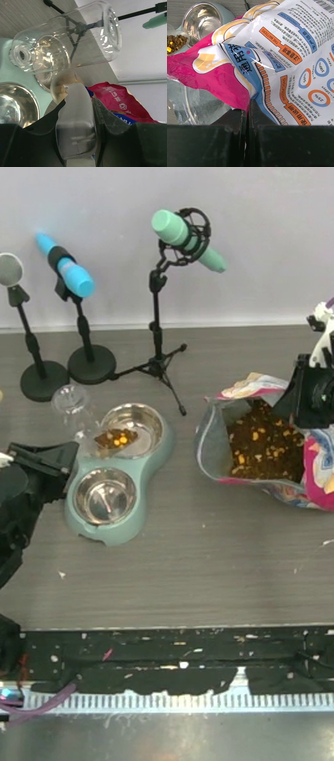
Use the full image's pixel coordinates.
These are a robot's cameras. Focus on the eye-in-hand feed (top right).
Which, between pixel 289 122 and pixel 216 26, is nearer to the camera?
pixel 289 122

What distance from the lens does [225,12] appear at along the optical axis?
399 mm

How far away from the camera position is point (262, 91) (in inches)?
5.54

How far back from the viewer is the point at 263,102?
14.3cm

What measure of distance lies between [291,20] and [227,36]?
0.248 feet

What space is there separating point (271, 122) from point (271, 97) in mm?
65

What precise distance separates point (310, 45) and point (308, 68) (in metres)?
0.027

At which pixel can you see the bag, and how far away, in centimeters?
[319, 66], 18.2 centimeters

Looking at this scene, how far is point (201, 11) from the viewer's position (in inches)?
16.64

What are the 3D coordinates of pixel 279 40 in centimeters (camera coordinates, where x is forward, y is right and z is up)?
(16.2, 3.2, 4.6)

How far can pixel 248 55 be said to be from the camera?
0.455 feet

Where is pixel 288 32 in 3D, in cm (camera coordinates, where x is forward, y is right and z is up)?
(16.4, 4.1, 5.5)

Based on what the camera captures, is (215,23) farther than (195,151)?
Yes

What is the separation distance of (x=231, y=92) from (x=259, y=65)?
0.136 ft

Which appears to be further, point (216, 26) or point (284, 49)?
point (216, 26)

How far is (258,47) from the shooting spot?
0.519 feet

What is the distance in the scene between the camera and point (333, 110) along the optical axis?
0.172 m

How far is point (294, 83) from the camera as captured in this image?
16.3cm
